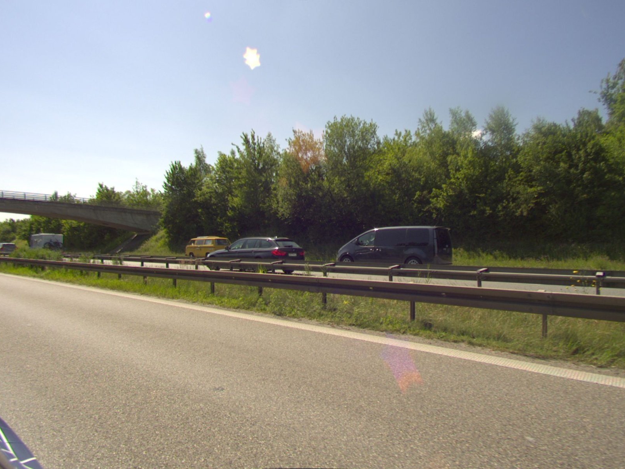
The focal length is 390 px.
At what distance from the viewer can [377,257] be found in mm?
16899

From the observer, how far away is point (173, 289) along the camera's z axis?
39.2ft

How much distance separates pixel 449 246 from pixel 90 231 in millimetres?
73983

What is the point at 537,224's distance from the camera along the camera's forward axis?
2747 centimetres

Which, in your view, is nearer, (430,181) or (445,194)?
(445,194)

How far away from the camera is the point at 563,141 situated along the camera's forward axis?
26.6 m

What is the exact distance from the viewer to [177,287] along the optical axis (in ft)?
40.3

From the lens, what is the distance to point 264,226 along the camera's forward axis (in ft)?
156

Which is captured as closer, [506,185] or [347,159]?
[506,185]

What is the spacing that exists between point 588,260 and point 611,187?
16.8 ft

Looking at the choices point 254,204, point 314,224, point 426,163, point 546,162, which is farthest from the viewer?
point 254,204

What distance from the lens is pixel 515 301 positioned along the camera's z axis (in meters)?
5.42

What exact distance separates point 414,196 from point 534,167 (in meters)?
9.19

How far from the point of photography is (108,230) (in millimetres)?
71622

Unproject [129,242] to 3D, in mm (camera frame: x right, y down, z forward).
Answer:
(-33312, 1356, 70185)

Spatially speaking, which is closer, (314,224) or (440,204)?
(440,204)

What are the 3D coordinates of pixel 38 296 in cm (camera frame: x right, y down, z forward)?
(-793, 175, 1113)

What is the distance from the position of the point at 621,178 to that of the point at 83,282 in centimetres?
2908

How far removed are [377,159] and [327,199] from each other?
8979mm

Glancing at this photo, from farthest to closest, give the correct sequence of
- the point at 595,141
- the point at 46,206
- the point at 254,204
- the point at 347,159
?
the point at 46,206
the point at 254,204
the point at 347,159
the point at 595,141

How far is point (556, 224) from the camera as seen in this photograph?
25980mm

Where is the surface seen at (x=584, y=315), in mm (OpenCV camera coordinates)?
(3560, 1030, 5170)

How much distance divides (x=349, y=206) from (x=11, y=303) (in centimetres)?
2705
